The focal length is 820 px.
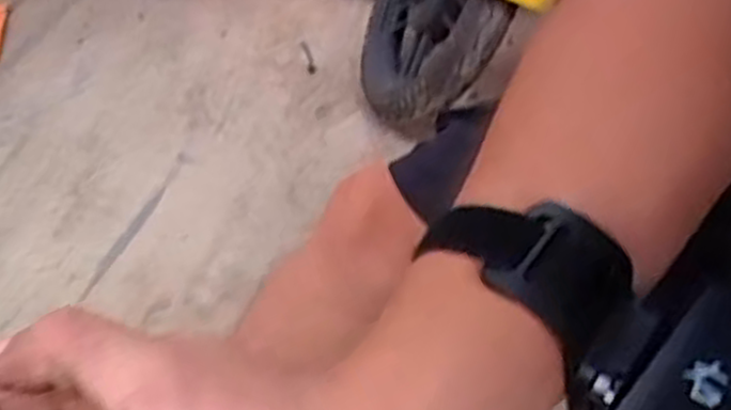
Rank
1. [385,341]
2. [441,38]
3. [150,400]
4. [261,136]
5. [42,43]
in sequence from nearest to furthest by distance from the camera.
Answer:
[150,400] < [385,341] < [441,38] < [261,136] < [42,43]

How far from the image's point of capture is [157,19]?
140.3 cm

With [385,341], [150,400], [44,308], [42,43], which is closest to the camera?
[150,400]

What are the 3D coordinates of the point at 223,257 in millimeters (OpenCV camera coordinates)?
(-185, 68, 1050)

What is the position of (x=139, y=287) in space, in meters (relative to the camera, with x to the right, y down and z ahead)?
(-0.285, 0.104, 1.011)

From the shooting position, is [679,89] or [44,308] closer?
[679,89]

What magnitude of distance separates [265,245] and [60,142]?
374 millimetres

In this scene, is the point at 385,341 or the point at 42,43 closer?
the point at 385,341

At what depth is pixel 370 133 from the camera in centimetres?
121.9

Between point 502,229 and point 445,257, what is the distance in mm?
20

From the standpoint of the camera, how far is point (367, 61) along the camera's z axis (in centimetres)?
126.9

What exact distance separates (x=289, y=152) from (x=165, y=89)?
255 millimetres

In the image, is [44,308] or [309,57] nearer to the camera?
[44,308]

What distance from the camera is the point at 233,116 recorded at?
124.2cm

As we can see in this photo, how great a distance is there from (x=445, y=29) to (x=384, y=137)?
0.627 ft

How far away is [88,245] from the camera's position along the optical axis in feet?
3.436

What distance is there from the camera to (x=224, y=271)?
103.6 cm

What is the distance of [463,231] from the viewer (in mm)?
261

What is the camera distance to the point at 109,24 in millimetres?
1399

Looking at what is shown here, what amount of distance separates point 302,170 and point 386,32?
28.2 cm

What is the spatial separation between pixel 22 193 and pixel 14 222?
0.055 m

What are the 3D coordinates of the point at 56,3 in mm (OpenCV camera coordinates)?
(-576, -374, 1454)

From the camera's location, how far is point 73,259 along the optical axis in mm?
1026
